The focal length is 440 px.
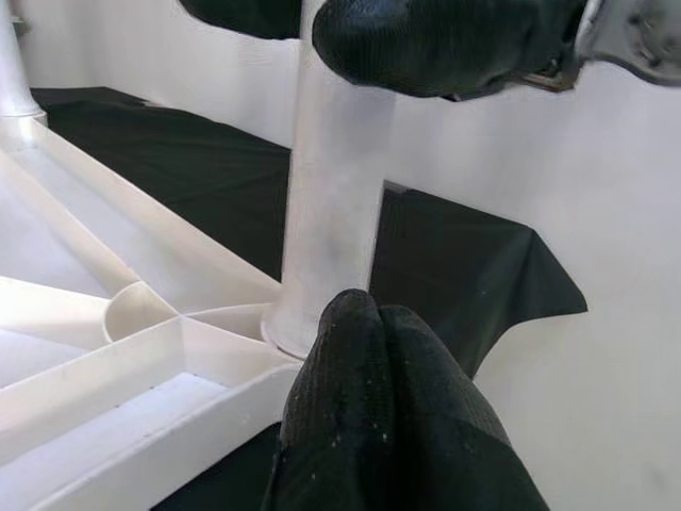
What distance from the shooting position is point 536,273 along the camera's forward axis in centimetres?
44.8

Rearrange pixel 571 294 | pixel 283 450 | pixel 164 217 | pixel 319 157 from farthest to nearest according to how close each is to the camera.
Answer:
pixel 571 294 > pixel 164 217 > pixel 319 157 > pixel 283 450

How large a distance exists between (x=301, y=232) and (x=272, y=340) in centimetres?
4.5

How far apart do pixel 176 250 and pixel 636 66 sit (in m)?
0.234

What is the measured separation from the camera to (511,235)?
0.440 metres

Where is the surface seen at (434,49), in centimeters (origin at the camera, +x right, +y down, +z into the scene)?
(1.7, -4.1, 8.5)

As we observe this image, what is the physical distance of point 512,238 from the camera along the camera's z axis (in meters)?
0.433

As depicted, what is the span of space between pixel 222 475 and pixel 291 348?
0.051 m

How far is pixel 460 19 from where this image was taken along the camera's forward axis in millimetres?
88

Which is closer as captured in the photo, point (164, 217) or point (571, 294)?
point (164, 217)

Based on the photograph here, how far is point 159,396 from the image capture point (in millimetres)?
178

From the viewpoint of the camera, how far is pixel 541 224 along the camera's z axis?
47.0 cm

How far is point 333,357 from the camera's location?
0.224 feet

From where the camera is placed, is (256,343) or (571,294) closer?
(256,343)

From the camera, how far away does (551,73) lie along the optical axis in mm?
149

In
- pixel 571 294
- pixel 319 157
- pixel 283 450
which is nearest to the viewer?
pixel 283 450

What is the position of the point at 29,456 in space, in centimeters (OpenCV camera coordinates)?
(-11.0, 6.9, 14.9)

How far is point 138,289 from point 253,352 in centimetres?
6.6

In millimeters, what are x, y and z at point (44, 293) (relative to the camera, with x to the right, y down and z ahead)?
(-130, 15, 185)

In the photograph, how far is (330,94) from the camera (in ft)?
0.467

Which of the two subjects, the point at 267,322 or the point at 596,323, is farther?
the point at 596,323

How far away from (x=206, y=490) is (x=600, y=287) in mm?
444

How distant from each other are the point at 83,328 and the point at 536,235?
42.1 cm
